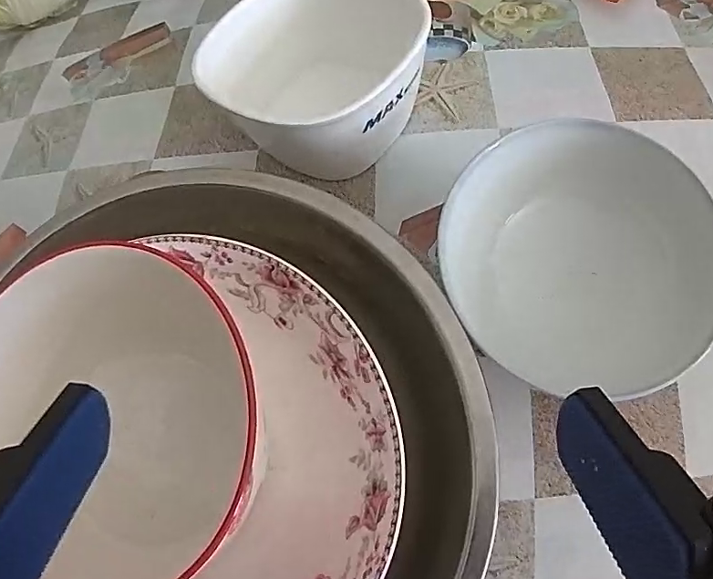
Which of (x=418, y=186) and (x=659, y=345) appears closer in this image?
(x=659, y=345)

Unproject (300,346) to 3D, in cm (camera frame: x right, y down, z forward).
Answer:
(-2.0, 2.1, 20.5)

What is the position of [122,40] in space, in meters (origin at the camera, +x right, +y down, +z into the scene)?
(-0.181, -0.190, 0.375)

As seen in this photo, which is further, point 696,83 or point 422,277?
point 696,83

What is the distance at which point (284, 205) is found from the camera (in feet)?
0.69

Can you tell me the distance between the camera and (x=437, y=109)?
29.3cm

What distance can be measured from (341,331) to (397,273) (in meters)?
0.03

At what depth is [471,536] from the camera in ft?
0.50

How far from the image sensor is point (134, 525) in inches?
7.73

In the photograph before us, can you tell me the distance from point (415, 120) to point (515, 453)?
179mm

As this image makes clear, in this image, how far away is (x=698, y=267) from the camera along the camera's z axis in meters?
0.19

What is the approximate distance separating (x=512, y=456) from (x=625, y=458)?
136 mm

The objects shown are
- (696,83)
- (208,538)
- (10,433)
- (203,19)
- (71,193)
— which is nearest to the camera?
(10,433)

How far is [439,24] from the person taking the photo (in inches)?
12.62

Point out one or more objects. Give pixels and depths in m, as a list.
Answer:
- floral plate (318, 496): 0.191 m
- red-rimmed bowl (174, 405): 0.214 m
- round white bowl (582, 259): 0.224 m
- square white bowl (318, 77): 0.315 m
- basin (436, 360): 0.178 m

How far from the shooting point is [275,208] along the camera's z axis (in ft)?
0.69

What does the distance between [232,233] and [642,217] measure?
0.17 metres

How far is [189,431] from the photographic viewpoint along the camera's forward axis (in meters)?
0.21
